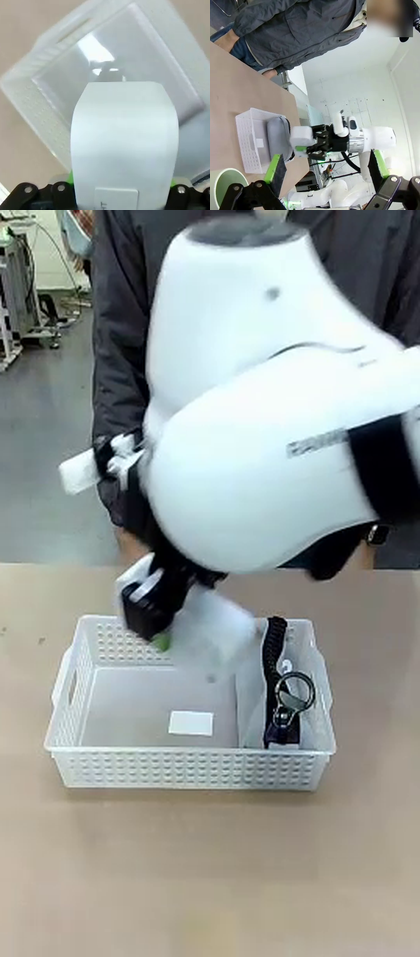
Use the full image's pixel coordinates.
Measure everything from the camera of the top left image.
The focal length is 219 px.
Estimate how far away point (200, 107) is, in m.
0.318
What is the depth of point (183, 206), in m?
0.085
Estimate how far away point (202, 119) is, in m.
0.258
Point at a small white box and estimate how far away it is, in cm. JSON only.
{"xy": [125, 139], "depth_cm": 8.3}
